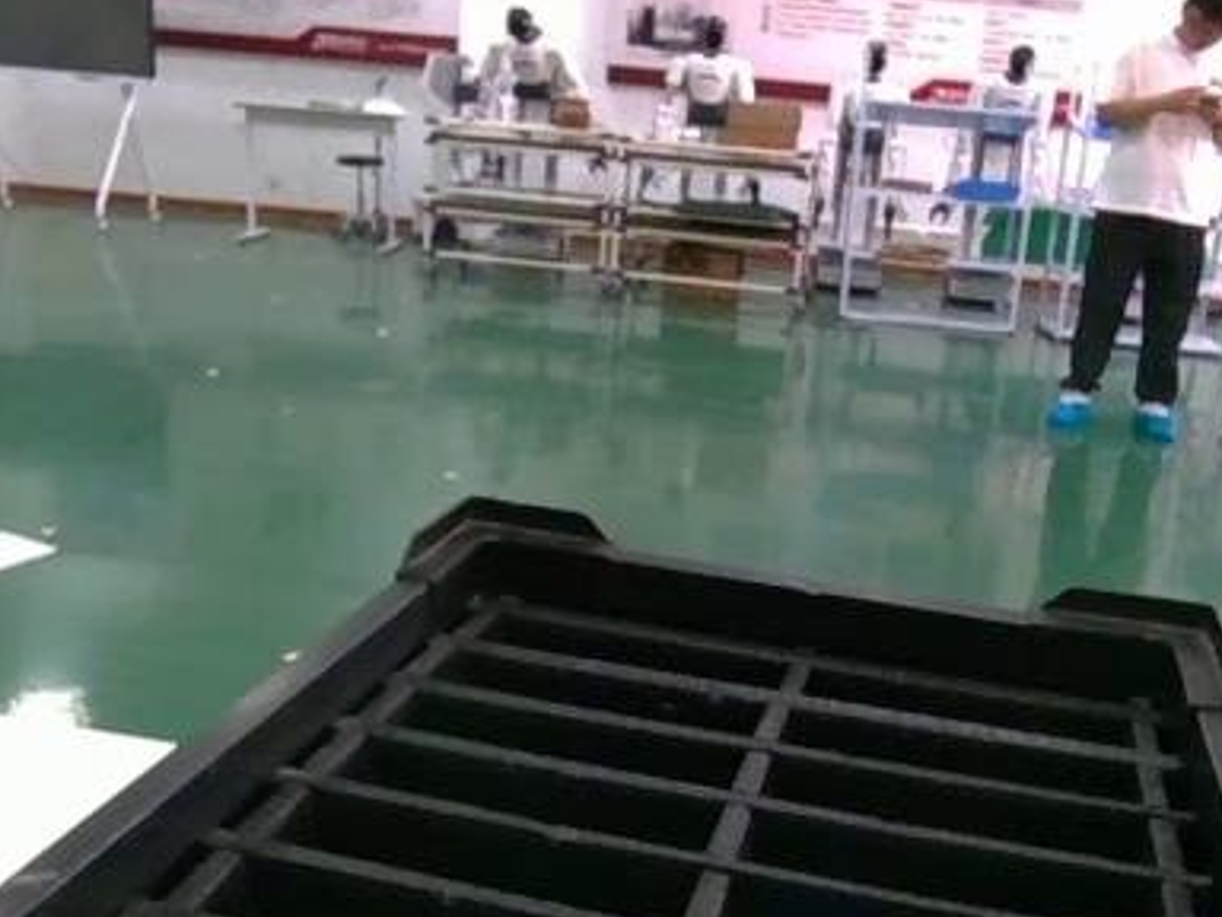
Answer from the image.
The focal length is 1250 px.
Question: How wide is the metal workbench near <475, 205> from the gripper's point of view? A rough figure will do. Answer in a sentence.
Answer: The real width of the metal workbench near <475, 205> is roughly 1.00 metres.

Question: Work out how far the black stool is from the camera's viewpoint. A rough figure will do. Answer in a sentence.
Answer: The black stool sits 6.86 metres from the camera.

